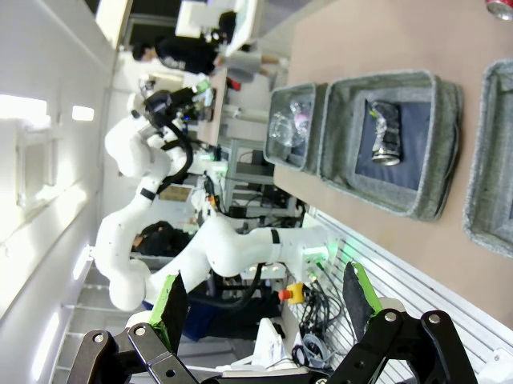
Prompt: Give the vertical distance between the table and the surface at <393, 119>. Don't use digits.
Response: two centimetres

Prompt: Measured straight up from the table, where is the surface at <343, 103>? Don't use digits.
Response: four centimetres

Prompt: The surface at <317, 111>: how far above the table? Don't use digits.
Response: seven centimetres

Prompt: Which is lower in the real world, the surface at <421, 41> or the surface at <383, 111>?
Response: the surface at <421, 41>

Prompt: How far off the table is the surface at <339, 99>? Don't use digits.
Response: six centimetres

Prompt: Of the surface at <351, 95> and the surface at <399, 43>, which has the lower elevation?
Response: the surface at <399, 43>

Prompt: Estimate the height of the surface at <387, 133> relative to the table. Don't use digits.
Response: four centimetres

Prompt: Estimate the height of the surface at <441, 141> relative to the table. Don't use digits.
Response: four centimetres

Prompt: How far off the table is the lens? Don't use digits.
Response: forty-one centimetres

